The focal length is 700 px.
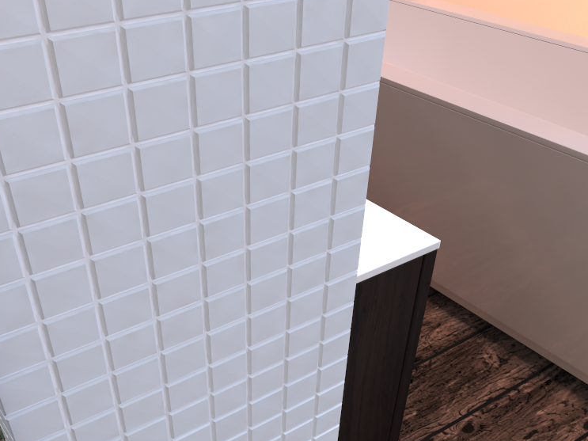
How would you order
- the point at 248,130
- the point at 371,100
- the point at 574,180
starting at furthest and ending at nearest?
the point at 574,180
the point at 371,100
the point at 248,130

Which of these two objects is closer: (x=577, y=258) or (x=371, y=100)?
(x=371, y=100)

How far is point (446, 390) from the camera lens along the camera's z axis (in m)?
1.85

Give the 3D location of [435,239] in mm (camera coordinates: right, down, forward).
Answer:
(165, 23, 830)

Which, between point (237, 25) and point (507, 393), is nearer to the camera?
point (237, 25)

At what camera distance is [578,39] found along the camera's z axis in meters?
2.30

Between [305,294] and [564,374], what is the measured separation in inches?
71.4

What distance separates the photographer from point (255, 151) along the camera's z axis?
25 cm

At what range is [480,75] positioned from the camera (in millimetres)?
2564

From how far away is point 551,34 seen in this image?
235cm

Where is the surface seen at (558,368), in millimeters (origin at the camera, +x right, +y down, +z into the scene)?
(725, 407, 1943)

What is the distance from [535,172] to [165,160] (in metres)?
1.55

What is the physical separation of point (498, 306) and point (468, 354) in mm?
164

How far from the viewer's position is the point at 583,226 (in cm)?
160

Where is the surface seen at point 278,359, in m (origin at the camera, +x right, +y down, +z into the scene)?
(-0.01, 0.06, 0.32)

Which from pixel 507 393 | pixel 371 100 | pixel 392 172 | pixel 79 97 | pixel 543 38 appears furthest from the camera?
pixel 543 38

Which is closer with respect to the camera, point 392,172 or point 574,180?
point 574,180

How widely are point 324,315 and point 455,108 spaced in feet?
5.07

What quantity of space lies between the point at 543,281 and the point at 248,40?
1674 millimetres

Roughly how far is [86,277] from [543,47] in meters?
2.36

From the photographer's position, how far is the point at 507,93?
2494 mm

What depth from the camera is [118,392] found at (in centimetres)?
27

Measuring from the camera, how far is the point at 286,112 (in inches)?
9.7
